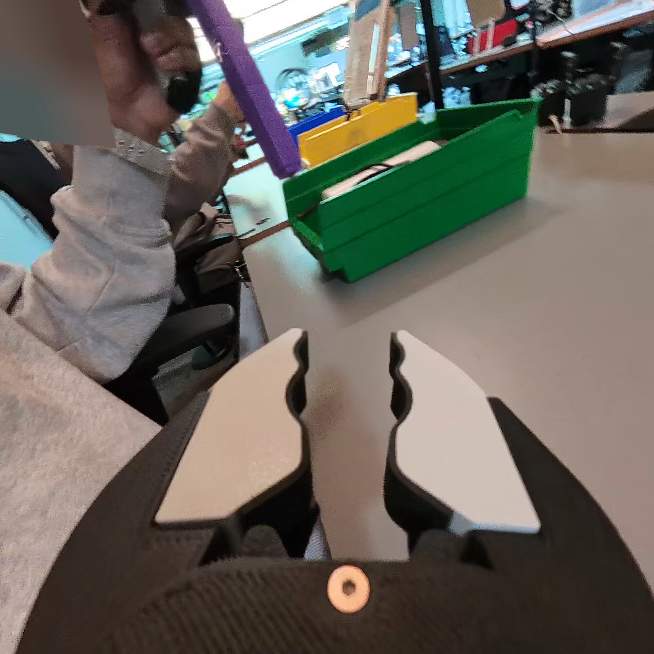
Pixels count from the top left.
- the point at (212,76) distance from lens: 3316 mm.
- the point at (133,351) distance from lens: 418 mm.
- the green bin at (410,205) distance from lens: 395 mm.
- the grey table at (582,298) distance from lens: 260 mm.
